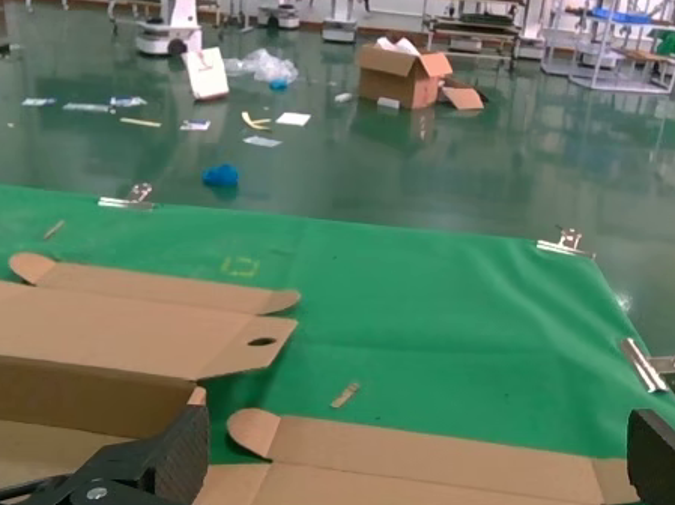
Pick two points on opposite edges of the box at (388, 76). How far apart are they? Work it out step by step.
Actual size ≈ 60.1 cm
Edge pixels: (359, 73), (438, 82)
Size in the image = sqrt((438 - 359)^2 + (82 - 73)^2) = 80 px
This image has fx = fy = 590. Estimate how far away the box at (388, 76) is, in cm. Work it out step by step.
Depth = focal length * actual size / size in the image = 590 * 60.1 / 80 = 443.2 cm
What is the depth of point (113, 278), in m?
0.62
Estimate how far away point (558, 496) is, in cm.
40.4
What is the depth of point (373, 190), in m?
2.93
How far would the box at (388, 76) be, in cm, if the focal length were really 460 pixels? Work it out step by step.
Depth = focal length * actual size / size in the image = 460 * 60.1 / 80 = 345.6 cm
